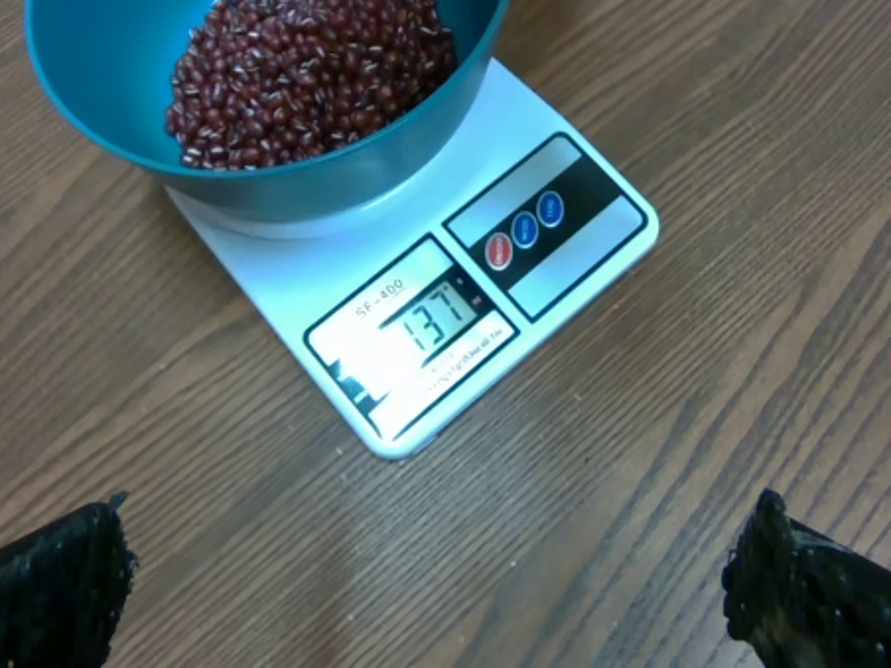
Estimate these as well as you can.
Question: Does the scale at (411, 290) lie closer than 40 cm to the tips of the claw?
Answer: yes

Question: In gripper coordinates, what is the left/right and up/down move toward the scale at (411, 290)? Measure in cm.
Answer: 1.2 to the left / 3.2 down

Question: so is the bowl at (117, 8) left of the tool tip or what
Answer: yes

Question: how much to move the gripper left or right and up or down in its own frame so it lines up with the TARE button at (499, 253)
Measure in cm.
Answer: 2.4 to the right / 2.0 down

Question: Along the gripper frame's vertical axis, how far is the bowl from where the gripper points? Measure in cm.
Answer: 7.0 up

